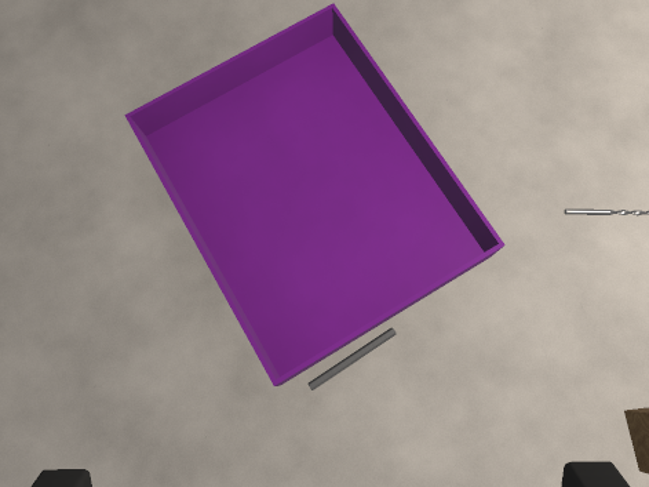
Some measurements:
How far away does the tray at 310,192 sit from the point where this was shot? It's 13.5 inches away.
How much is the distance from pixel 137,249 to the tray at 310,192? approx 4.5 inches
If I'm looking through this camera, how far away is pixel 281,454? Estimated at 12.1 inches.
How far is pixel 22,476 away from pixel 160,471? Just about 3.1 inches.
